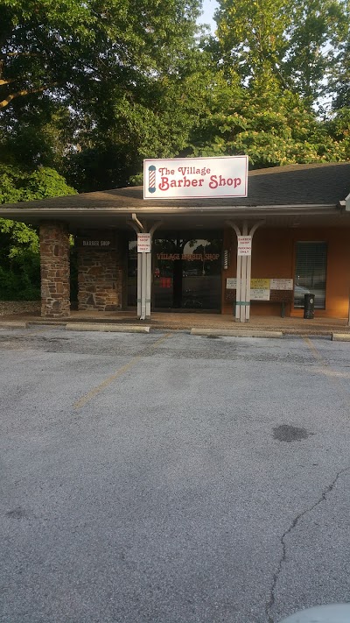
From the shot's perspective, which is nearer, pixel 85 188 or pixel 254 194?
pixel 254 194

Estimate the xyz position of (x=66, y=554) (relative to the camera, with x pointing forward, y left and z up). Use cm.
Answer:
(262, 63, -140)

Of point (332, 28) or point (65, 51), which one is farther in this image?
point (332, 28)

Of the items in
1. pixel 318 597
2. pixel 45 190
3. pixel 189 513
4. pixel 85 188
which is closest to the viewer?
pixel 318 597

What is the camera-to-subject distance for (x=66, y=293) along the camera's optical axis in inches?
543

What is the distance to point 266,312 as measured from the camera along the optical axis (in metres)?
15.0

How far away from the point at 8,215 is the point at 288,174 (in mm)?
9230

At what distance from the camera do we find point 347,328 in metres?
11.9

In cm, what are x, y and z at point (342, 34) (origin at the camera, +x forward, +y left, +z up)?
(2917, -1077, 1777)

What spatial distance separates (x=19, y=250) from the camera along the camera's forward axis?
20484 mm

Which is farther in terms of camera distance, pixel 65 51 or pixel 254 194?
pixel 65 51

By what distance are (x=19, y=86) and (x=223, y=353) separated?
1748 cm

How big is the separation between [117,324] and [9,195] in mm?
9988

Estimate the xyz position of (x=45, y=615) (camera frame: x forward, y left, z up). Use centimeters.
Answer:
(216, 61, -145)

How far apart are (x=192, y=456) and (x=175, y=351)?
16.6 feet

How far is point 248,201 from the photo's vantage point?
1198 centimetres

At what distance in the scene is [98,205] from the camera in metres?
12.5

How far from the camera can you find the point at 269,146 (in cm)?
2098

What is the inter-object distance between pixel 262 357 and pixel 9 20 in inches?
621

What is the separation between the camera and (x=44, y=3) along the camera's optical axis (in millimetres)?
13781

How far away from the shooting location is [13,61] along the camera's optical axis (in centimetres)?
1870

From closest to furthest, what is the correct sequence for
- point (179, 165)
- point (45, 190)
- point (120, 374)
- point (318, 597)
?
point (318, 597)
point (120, 374)
point (179, 165)
point (45, 190)

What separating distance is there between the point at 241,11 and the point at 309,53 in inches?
238
